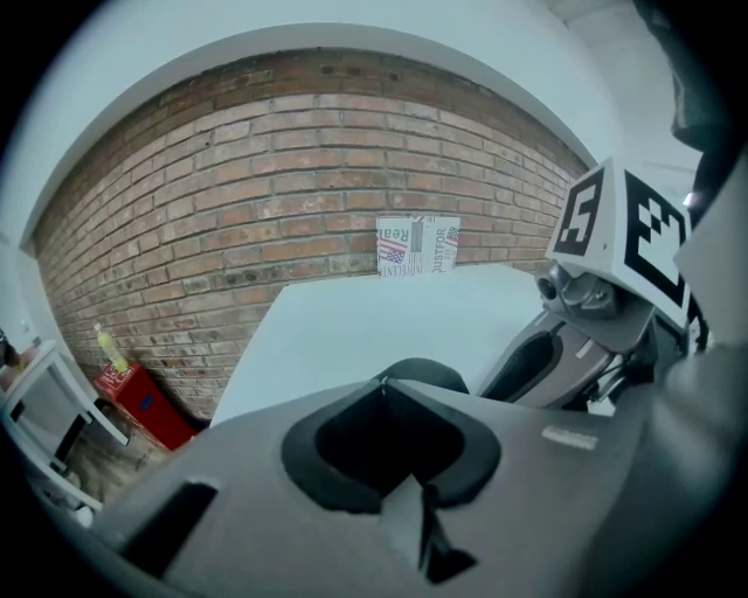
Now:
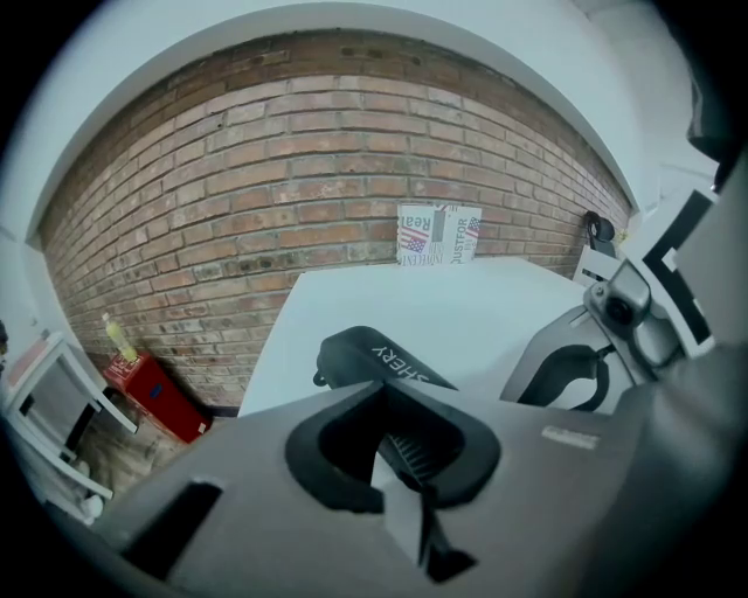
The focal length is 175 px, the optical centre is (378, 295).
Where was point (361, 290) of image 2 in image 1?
[339, 301]
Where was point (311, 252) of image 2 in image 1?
[294, 266]
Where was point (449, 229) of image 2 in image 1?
[427, 239]
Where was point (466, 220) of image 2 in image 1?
[445, 229]
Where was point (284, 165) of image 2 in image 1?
[267, 182]
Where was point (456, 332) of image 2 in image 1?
[426, 339]
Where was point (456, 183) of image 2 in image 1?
[434, 195]
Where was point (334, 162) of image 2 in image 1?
[315, 179]
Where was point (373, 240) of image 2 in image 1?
[354, 252]
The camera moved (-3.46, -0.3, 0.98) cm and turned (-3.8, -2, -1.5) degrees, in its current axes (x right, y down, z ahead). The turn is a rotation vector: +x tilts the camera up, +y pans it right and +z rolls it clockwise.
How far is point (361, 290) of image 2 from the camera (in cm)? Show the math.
Match in image 1: (339, 301)
Lens distortion: small
With the camera's turn undone = (339, 301) rotated by (3.8, 2, 1.5) degrees = (345, 288)
Disparity in x = 345 − 361 = -16 px
Pixels from centre = 345 − 378 = -33 px
Depth = (focal length × move right − pixels from centre × move ahead) / disparity = (175 × (-3.46) − (-33) × 0.98) / (-16) = (-605.5 − (-32.34)) / (-16) = -573.16 / (-16) = 35.8 cm
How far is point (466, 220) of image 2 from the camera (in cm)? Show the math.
Match in image 1: (445, 229)
Lens distortion: too large to triangulate
Depth by eye ≈ 45.5 cm
